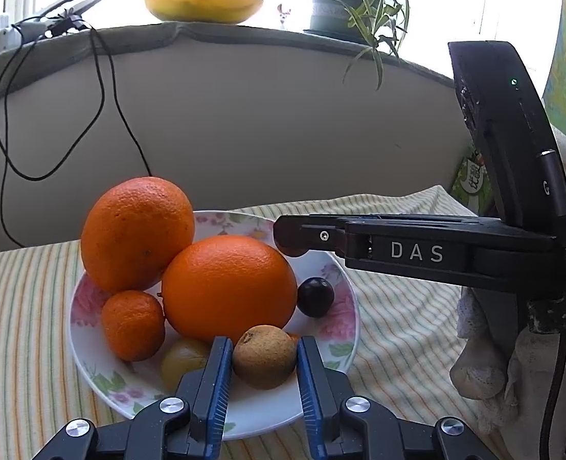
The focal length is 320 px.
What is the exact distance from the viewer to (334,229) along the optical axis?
151 mm

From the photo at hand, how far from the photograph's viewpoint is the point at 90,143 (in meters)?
0.364

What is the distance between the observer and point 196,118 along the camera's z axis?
0.423 meters

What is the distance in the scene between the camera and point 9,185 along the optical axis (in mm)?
321

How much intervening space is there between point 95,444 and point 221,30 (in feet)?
1.486

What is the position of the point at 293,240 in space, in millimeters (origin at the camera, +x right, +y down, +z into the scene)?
(6, 6, 175)

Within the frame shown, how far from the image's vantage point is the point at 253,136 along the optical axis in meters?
0.479

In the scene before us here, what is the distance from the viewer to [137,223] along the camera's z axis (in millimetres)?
148

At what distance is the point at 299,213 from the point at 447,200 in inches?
9.23

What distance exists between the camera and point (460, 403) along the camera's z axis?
16.5 centimetres

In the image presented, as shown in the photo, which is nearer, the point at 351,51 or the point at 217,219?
the point at 217,219

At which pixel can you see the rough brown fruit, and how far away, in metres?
(264, 357), 0.102 metres

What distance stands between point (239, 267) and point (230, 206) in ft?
1.286

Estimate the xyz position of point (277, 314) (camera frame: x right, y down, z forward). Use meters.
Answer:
(-0.003, 0.044, 0.159)

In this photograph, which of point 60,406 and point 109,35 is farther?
point 109,35

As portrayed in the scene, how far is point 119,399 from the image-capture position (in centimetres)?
11.6

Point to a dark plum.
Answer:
(315,297)

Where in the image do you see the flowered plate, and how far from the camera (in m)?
(250, 423), 0.120 m

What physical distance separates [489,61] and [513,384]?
0.140 metres

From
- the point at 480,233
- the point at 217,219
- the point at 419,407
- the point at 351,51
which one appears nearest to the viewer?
the point at 480,233
